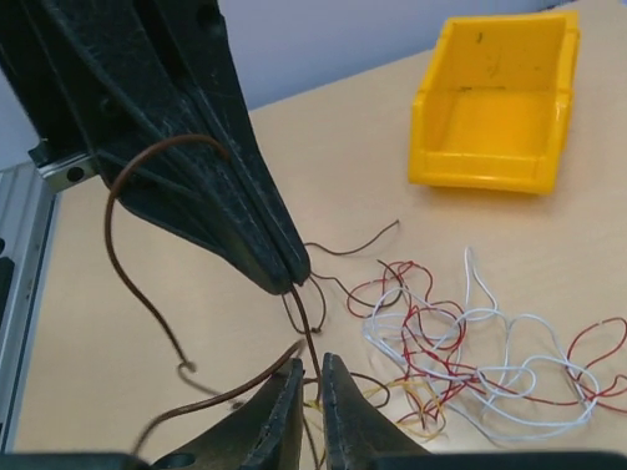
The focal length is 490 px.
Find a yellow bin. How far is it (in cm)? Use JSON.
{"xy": [492, 105], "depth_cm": 49.7}
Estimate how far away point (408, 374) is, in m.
0.35
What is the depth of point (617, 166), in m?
0.42
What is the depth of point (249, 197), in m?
0.15
